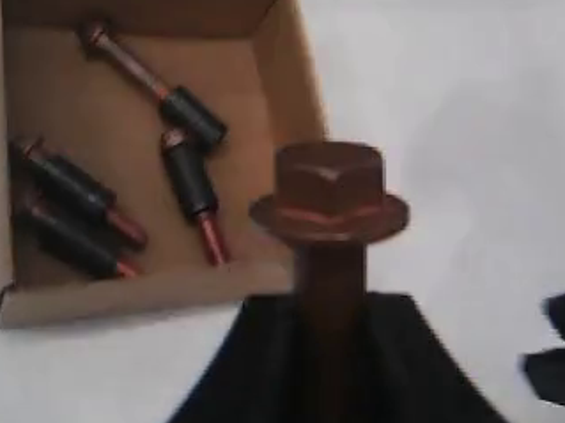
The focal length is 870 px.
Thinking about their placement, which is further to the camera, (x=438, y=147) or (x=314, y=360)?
(x=438, y=147)

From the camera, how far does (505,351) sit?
0.473 m

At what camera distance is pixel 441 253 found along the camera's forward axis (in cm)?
48.1

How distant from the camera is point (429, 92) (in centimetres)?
52.0

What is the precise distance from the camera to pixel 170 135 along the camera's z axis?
0.428 meters

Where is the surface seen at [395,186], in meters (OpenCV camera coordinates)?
(0.063, -0.014, 0.486)

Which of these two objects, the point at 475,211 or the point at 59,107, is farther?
the point at 475,211

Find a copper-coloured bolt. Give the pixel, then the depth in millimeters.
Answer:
[328,202], 103 millimeters

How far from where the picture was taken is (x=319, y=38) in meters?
0.504

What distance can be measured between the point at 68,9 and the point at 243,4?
0.291ft

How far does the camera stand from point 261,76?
1.533 ft

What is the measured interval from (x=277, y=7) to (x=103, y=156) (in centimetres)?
11.8

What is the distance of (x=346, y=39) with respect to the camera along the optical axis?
1.679ft

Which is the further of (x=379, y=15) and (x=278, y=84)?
(x=379, y=15)

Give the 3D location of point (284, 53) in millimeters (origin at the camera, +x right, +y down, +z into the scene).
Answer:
(1, -81, 445)

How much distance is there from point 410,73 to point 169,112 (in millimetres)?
164

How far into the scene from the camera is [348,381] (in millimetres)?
109
